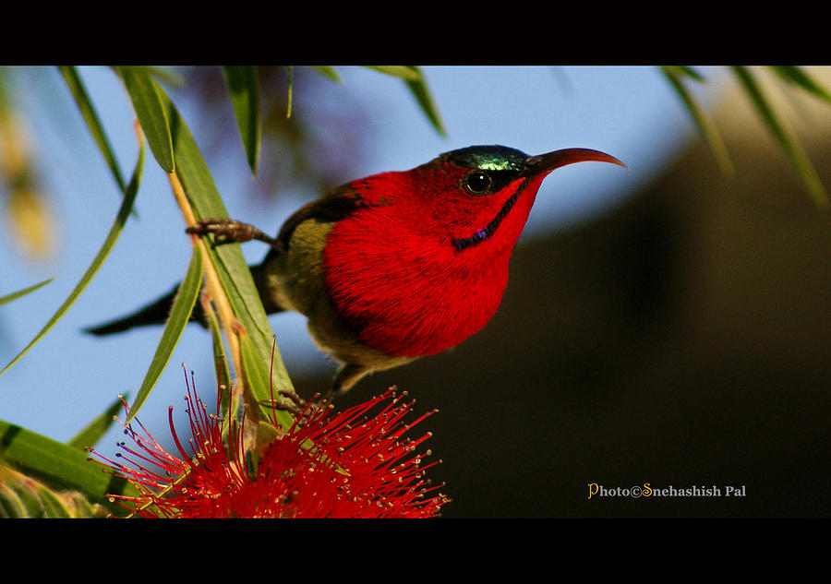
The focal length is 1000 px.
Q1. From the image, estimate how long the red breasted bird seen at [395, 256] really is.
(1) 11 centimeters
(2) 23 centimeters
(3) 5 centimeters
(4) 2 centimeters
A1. 1

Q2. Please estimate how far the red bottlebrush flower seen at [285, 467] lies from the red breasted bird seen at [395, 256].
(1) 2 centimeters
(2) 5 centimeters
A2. 2

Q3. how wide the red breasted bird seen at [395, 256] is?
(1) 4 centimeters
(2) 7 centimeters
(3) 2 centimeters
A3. 1

